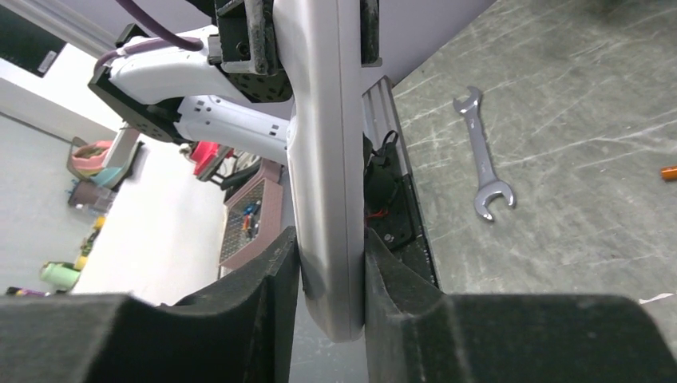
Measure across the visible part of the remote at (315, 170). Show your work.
Real span ≈ 2.4 cm
Endpoints: (289, 172), (363, 168)
Span in the image = √((363 − 289)² + (172 − 168)²) = 74 px
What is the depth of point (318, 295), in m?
0.12
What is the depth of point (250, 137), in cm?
45.5
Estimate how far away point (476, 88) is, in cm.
51.7
